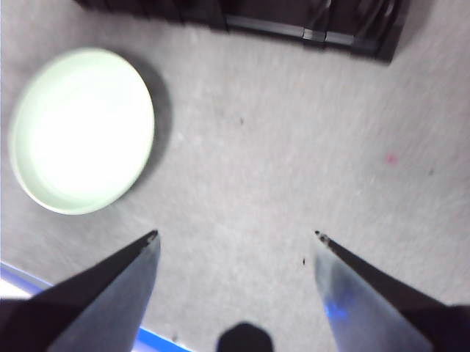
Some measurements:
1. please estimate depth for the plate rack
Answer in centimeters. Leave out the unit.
34.9
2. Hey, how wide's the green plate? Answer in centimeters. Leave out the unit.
19.7
